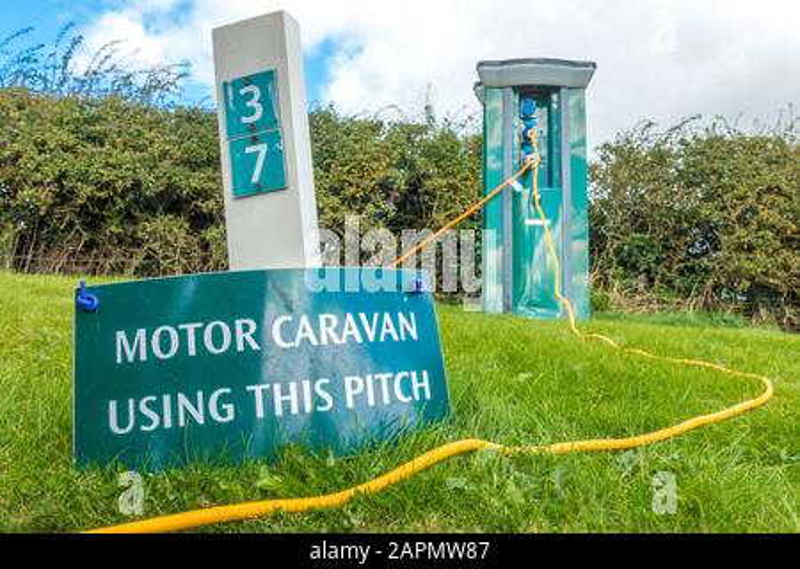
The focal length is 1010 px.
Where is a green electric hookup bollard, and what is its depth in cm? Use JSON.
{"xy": [557, 184], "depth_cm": 322.3}
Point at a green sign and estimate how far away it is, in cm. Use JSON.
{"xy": [253, 365], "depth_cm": 131.5}
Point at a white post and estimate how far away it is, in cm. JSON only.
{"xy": [265, 144], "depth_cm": 149.3}
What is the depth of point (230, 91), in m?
1.51
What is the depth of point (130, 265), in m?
3.88
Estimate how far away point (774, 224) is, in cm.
394.6
